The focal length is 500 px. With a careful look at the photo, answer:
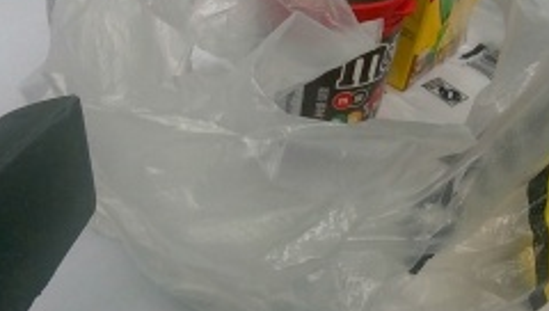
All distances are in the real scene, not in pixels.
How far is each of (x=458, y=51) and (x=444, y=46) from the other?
2.4cm

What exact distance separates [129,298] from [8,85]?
0.14 metres

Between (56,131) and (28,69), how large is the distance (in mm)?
206

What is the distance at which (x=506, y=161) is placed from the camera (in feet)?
0.49

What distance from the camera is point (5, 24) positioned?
0.29 meters

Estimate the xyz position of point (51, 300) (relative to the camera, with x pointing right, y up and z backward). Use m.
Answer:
(-0.075, -0.049, -0.172)

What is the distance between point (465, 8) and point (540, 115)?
124 mm

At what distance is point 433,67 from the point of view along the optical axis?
0.905ft

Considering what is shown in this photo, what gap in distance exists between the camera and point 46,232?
0.08 metres

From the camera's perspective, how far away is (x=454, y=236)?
14.8 centimetres

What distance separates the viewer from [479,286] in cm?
15.0

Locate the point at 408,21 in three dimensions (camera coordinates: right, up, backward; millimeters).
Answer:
(66, 66, -239)

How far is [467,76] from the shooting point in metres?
0.28

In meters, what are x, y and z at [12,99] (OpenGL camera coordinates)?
(-0.126, 0.027, -0.243)

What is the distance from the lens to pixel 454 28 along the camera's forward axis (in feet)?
0.87

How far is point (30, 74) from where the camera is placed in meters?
0.25

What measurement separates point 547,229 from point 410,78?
0.13 m
